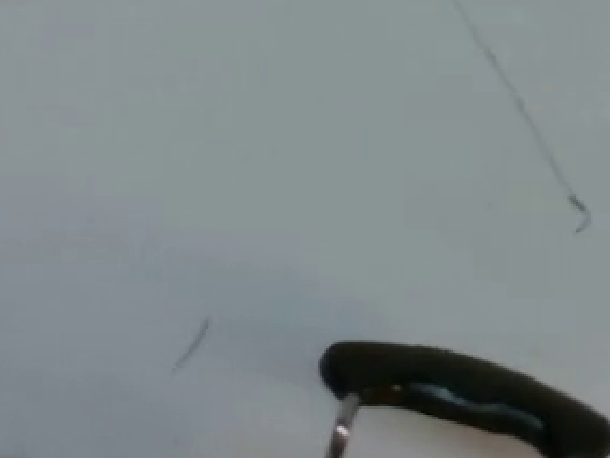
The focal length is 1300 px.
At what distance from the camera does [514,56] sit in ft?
1.066

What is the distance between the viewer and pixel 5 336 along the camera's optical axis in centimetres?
47.4

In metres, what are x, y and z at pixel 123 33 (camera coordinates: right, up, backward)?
(-0.050, 0.055, -0.366)

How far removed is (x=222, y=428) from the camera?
442 millimetres

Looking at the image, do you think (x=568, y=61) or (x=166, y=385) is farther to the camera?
(x=166, y=385)

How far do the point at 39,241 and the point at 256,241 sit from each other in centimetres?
8.4

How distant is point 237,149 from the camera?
1.232ft

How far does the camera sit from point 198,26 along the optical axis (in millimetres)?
354

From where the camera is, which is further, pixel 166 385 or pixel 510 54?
pixel 166 385

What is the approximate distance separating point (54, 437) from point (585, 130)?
25.6cm

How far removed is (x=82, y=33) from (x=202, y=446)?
154mm

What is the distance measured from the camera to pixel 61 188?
16.34 inches

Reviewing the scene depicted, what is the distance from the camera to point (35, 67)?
15.40 inches

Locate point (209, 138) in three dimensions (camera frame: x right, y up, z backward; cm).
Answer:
(-2.8, 2.6, -37.8)

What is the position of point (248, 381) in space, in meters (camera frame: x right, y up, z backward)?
(-0.018, -0.049, -0.424)

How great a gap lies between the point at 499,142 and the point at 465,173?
0.014m

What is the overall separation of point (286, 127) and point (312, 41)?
3.0cm

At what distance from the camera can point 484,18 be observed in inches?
12.72

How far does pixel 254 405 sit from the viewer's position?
1.406 feet

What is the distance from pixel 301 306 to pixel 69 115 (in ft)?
0.295
